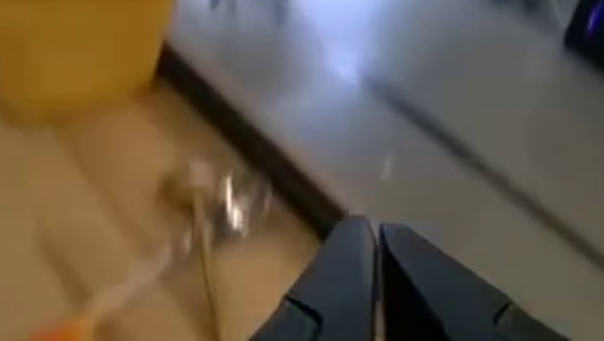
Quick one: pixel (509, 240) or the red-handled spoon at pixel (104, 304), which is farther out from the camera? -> pixel (509, 240)
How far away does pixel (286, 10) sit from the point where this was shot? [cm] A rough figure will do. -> 247 centimeters
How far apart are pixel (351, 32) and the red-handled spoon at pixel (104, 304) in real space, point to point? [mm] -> 2193 millimeters
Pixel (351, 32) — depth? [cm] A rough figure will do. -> 243 centimeters
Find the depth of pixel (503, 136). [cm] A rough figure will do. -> 208 centimeters
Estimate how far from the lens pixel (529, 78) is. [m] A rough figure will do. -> 2.43 meters
